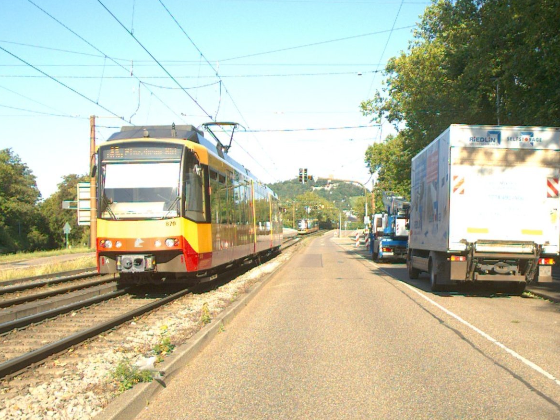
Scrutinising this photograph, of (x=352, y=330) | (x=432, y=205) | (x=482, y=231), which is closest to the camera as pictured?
(x=352, y=330)

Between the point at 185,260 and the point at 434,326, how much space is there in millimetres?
6737

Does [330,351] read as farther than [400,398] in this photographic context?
Yes

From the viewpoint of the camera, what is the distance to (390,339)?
10.9 m

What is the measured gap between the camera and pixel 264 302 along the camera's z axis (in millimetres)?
16340

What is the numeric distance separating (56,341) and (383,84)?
2075 inches

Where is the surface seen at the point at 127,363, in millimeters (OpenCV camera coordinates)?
(-1656, 1601, 8575)

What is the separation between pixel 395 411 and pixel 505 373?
2.24 m

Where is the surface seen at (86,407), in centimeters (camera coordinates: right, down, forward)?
(-154, 150, 625)

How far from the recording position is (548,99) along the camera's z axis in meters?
27.2

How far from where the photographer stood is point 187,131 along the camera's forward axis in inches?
739

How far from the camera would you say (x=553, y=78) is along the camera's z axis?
90.5 feet

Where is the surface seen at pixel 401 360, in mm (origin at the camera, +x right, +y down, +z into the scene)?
(1434, 1700, 9076)

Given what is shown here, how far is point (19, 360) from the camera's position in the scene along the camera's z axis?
9219mm

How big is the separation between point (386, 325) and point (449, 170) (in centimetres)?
596

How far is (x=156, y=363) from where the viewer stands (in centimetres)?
722

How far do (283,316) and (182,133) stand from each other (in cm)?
628

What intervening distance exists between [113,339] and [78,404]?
4.65 meters

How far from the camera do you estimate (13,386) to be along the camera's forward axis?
7.68 metres

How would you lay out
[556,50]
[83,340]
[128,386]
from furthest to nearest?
1. [556,50]
2. [83,340]
3. [128,386]

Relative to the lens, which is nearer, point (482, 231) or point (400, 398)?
point (400, 398)

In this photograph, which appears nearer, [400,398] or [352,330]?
[400,398]

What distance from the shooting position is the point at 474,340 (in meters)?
10.7
